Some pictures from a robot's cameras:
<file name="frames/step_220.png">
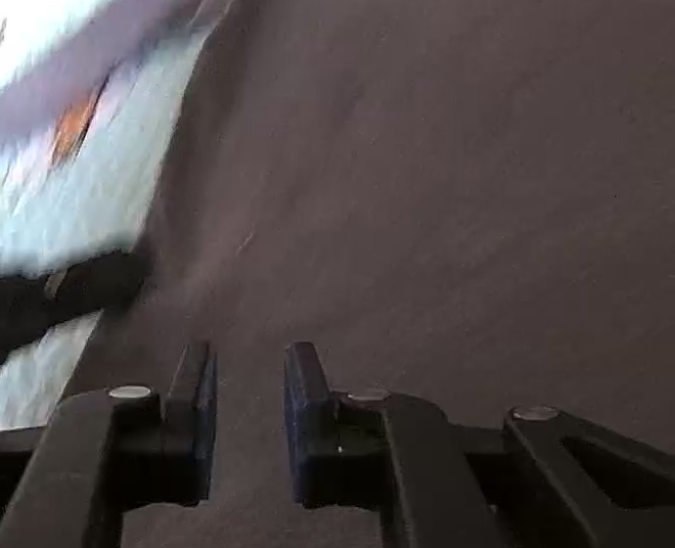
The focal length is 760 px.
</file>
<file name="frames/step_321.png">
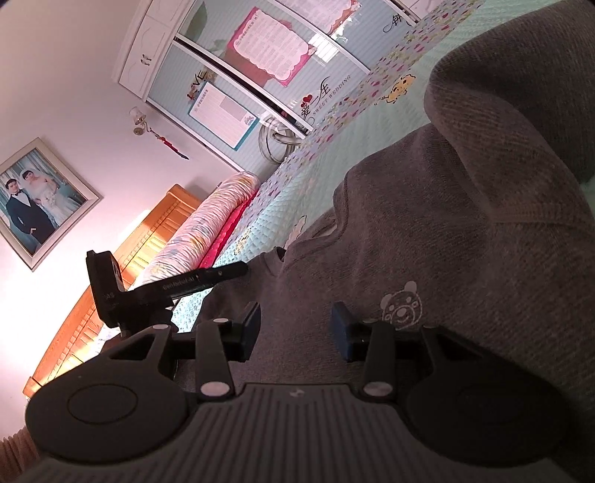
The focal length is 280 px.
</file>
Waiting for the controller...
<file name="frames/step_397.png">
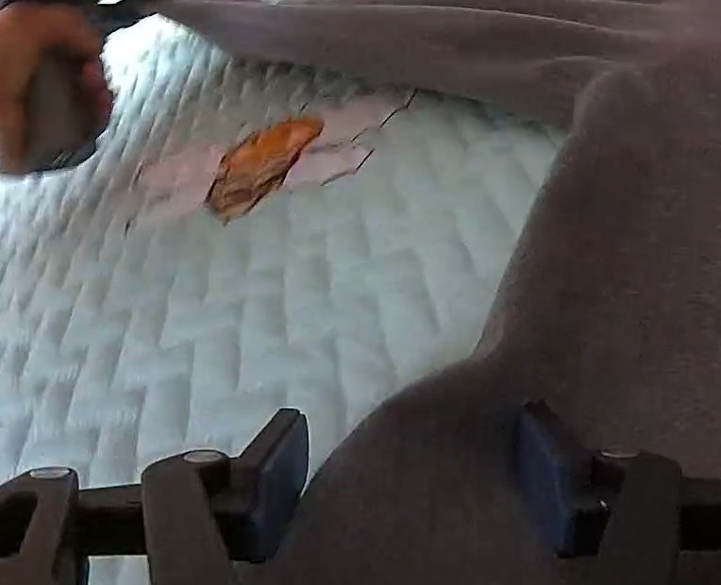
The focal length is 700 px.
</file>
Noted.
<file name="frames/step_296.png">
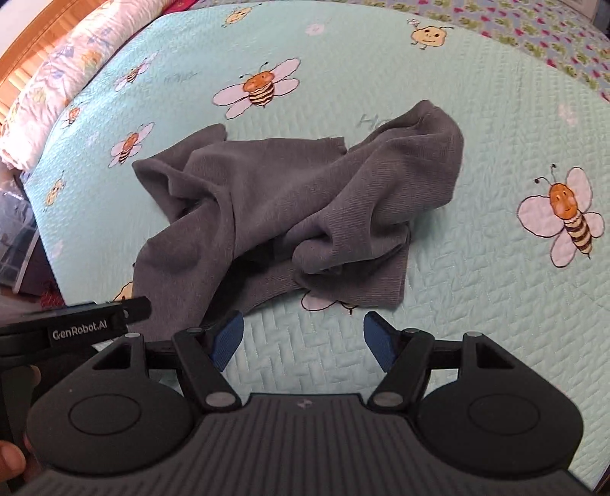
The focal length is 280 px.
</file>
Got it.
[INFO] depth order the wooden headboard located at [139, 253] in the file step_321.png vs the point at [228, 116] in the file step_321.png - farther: the point at [228, 116] in the file step_321.png
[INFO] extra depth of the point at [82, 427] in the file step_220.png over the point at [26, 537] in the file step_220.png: 0.024m
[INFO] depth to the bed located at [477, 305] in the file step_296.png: 0.284m
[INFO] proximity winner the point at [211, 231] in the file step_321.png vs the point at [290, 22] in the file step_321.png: the point at [211, 231] in the file step_321.png
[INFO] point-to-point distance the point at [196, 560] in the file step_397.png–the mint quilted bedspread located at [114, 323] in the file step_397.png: 0.207m
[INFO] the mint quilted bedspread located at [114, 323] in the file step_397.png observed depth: 0.264m
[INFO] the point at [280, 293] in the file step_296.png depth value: 0.310m
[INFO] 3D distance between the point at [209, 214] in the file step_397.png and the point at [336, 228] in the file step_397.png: 0.071m
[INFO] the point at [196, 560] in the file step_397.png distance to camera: 0.072m
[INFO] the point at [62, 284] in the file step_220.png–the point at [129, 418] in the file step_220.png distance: 0.151m
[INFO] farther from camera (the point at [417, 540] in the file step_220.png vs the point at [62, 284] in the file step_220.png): the point at [62, 284] in the file step_220.png
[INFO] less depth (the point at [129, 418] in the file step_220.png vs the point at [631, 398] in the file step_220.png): the point at [129, 418] in the file step_220.png
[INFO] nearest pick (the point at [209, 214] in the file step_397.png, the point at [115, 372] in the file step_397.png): the point at [115, 372] in the file step_397.png
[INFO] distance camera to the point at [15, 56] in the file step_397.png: 0.297m
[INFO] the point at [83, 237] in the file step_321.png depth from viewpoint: 1.349m
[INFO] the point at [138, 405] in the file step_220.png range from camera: 0.096m
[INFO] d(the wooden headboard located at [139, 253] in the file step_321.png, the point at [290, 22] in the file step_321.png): 1.909m
